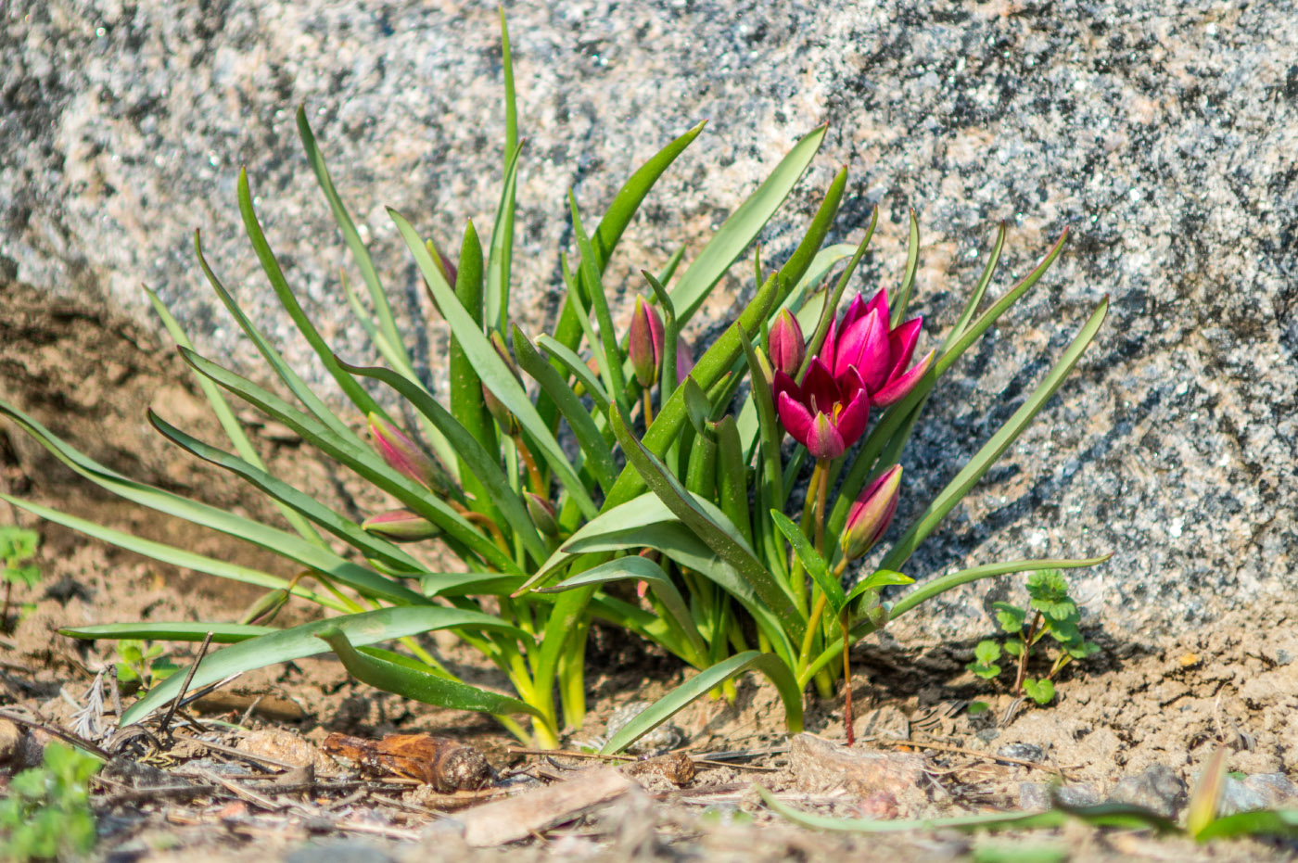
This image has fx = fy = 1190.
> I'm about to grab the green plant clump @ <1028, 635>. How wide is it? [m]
Approximately 0.037 m
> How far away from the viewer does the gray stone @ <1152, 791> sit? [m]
Approximately 0.294 m
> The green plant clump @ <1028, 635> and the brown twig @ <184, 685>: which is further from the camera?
The green plant clump
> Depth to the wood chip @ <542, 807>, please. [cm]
Approximately 27.6 cm
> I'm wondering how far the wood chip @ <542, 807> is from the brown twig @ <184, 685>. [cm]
Approximately 10.4 cm
